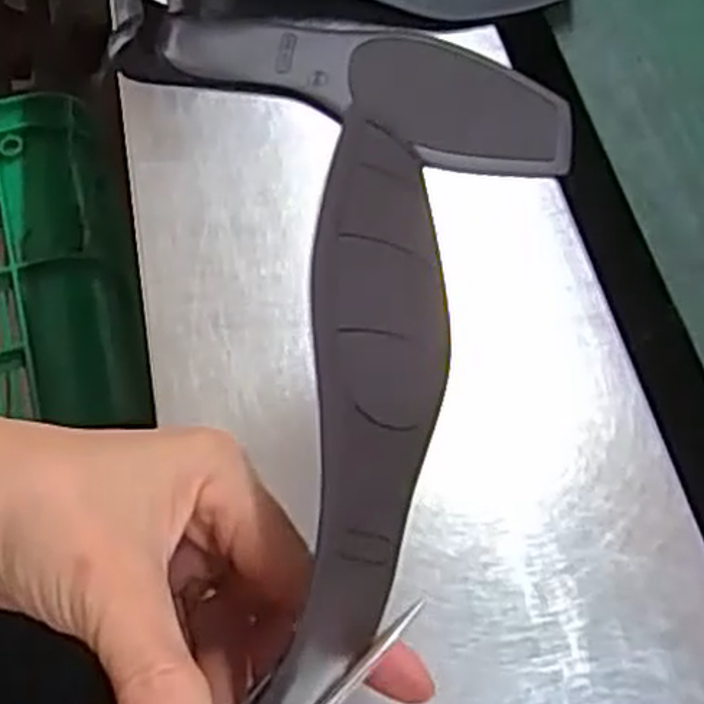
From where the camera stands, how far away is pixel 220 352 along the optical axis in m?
0.416

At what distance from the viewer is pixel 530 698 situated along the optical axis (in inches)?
14.37

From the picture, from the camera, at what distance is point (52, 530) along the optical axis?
0.269 meters

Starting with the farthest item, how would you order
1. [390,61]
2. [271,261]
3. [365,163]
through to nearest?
[390,61] → [271,261] → [365,163]

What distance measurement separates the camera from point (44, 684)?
44.0 cm

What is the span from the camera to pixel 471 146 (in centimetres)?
46.3

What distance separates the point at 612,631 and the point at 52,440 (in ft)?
0.692

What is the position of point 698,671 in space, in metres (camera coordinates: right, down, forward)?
(0.119, 0.108, 0.371)

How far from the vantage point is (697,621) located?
0.378 m

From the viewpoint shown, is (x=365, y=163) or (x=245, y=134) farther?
(x=245, y=134)

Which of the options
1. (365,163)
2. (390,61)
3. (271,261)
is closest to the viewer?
(365,163)

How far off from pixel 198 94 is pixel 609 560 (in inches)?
11.09

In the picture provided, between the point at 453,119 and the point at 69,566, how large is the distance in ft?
0.954

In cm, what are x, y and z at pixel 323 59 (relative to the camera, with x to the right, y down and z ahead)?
(-1.5, -14.8, 48.1)

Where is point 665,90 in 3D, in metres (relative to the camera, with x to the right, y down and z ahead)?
(0.161, -0.137, 0.507)

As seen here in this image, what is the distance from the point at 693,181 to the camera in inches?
19.22

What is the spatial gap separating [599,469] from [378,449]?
0.498ft

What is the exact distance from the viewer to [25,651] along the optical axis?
1.453 ft

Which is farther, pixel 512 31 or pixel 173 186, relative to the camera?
pixel 512 31

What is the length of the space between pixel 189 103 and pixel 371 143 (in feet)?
0.629

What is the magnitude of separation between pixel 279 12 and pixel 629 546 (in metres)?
0.305

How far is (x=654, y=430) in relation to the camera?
417 mm
